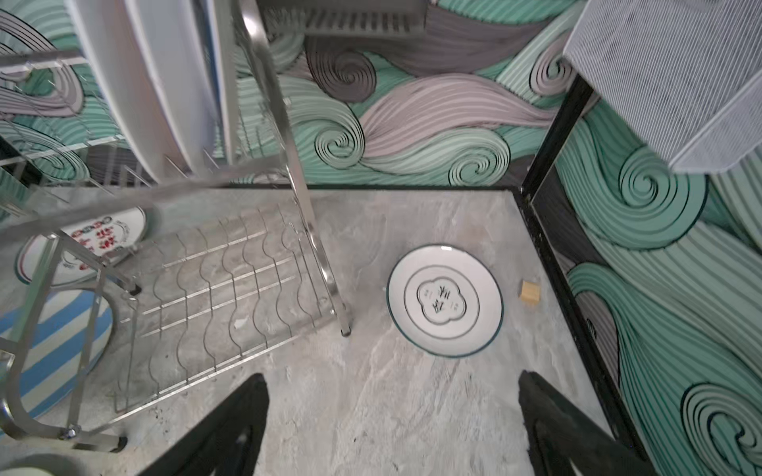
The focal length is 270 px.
The distance from the gripper fingertips to the cloud-outline plate at (445, 300) is what? -> around 0.395 meters
